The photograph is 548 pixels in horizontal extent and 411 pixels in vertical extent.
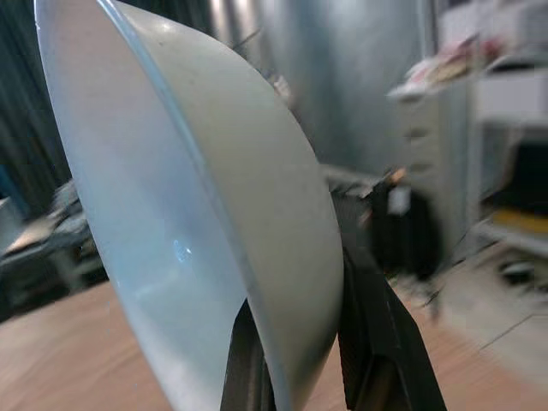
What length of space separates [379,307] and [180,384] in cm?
12.6

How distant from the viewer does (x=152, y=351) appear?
0.171 m

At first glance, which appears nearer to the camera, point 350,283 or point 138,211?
point 350,283

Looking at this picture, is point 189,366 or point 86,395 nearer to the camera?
point 189,366

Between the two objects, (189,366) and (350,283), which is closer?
(350,283)

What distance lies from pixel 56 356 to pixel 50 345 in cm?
3.6

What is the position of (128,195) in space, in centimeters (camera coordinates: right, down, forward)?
(-7.0, -0.2, 16.5)

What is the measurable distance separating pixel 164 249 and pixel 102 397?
0.241m

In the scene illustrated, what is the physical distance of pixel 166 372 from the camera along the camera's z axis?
162 millimetres

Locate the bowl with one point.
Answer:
[196, 214]

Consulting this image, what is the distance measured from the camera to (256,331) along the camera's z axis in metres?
0.063

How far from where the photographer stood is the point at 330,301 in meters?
0.069

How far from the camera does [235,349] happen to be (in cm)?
6.5

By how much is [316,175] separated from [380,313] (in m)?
0.030

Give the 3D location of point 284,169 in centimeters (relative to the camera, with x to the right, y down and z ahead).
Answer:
(0.2, -0.6, 6.7)

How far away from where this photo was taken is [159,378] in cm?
16.5

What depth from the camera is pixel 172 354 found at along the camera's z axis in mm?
164

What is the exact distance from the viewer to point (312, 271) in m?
0.065
